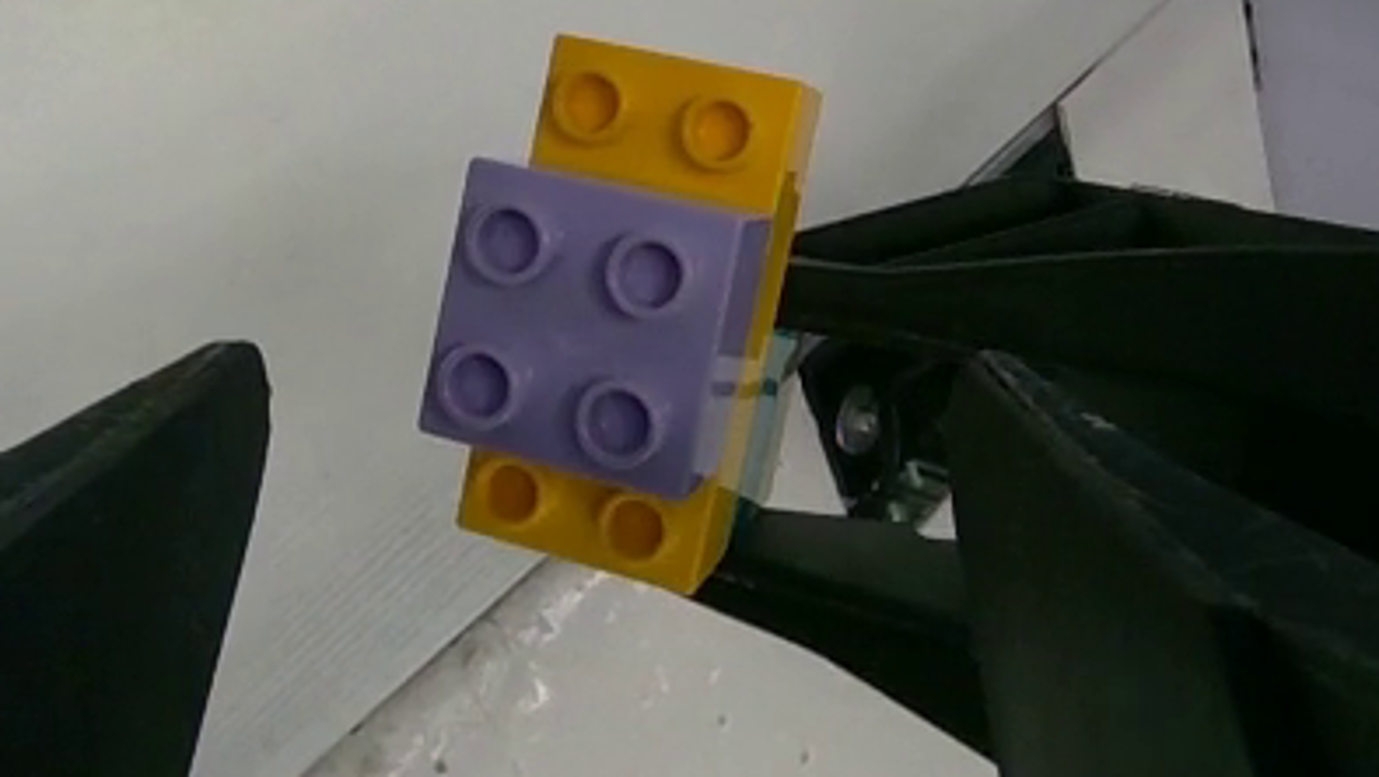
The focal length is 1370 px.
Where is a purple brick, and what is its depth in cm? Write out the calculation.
Location: (596, 320)
Endpoints: (444, 299), (735, 361)
Apparent size = √((735 - 444)² + (361 - 299)²) = 298 px
Real size ≈ 3.4 cm
Distance from the camera = focal length · real size / apparent size = 1370 · 3.4 / 298 = 15.6 cm
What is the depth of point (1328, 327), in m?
0.155
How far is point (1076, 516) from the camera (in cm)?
10.3
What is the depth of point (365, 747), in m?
0.429
